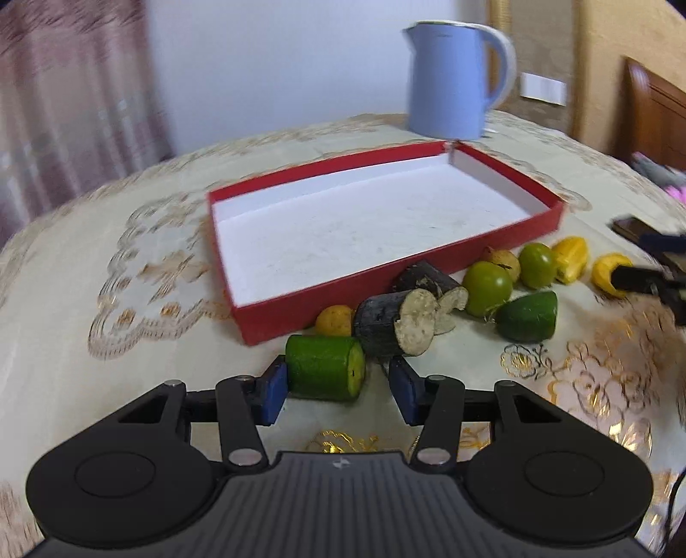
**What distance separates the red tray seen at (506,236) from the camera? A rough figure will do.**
The camera is separated from the red tray seen at (506,236) by 23 centimetres.

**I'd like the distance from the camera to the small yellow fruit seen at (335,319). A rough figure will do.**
Seen from the camera, the small yellow fruit seen at (335,319) lies at a depth of 18 centimetres.

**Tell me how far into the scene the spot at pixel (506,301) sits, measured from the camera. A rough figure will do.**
The spot at pixel (506,301) is at a depth of 19 centimetres.

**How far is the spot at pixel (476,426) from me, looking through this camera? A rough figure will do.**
The camera sees the spot at pixel (476,426) at a depth of 14 centimetres.

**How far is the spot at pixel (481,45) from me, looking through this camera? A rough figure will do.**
The spot at pixel (481,45) lies at roughly 42 centimetres from the camera.

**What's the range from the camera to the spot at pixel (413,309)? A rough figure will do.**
The distance between the lens and the spot at pixel (413,309) is 16 centimetres.

